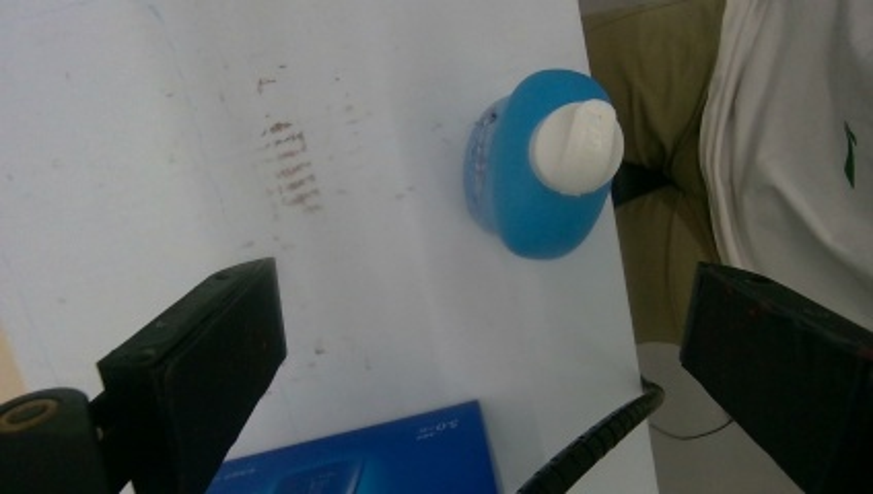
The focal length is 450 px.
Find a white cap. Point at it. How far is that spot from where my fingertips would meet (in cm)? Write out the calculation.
Where the fingertips would meet: at (474, 277), depth ≈ 11.4 cm
White cap: at (575, 147), depth ≈ 15.5 cm
Forward = object depth − fingertip depth = 15.5 − 11.4 = 4.1 cm
Right of the fingertips ≈ 3.9 cm
Down from the fingertips ≈ -4.2 cm
Total distance = √(forward² + right² + down²) = √(4.1² + 3.9² + (-4.2)²) = 7.0 cm
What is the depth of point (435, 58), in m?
0.33
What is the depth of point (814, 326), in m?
0.07
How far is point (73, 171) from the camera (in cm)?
33.7
